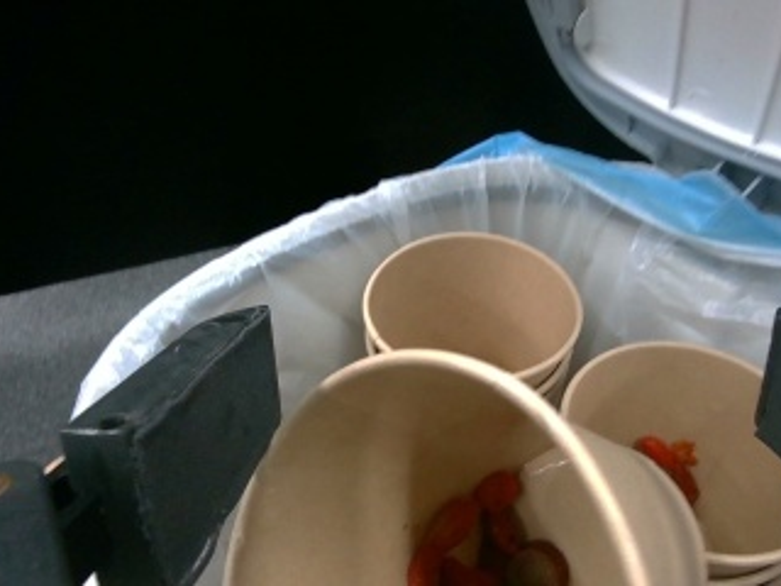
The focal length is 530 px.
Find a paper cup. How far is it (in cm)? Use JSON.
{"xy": [469, 294], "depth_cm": 21.4}
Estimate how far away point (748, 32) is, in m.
0.15
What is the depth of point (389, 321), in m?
0.19
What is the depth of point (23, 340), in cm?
110.8
